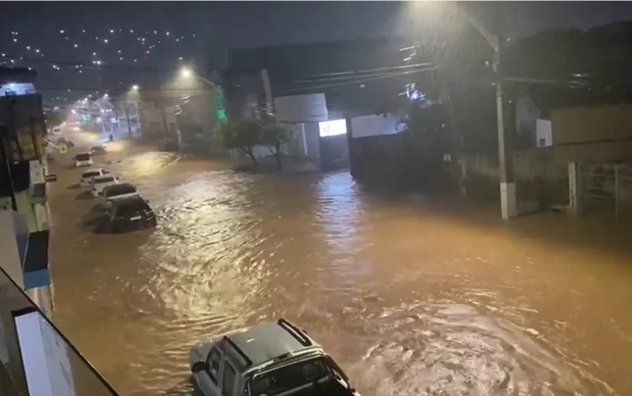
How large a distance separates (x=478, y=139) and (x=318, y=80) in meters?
15.7

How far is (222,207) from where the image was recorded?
87.0ft

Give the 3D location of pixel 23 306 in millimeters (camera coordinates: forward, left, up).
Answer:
(5707, 2726, -1011)

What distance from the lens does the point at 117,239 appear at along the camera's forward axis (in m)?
22.3

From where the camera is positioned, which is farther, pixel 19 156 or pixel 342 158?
pixel 342 158

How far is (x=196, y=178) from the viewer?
36.8 meters

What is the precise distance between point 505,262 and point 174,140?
54.8m

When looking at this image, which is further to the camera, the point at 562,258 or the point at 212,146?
the point at 212,146

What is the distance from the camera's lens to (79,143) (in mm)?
79312

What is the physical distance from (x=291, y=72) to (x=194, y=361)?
4108 cm

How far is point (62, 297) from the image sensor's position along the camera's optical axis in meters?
16.2

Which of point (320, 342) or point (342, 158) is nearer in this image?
point (320, 342)

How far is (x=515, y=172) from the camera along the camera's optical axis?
23.3 meters

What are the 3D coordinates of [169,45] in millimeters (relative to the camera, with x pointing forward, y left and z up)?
(67562, 16225, 16854)

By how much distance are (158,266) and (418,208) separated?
32.3 feet

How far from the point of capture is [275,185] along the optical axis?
31344mm

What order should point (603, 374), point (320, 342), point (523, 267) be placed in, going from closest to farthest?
point (603, 374), point (320, 342), point (523, 267)

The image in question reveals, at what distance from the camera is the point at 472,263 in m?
15.6

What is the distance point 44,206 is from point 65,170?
24.4 meters

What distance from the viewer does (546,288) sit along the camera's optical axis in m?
13.4

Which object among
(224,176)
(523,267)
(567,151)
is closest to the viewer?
(523,267)

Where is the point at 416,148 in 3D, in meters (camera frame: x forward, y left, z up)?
(31.91, -5.26, 2.59)

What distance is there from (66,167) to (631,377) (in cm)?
4677
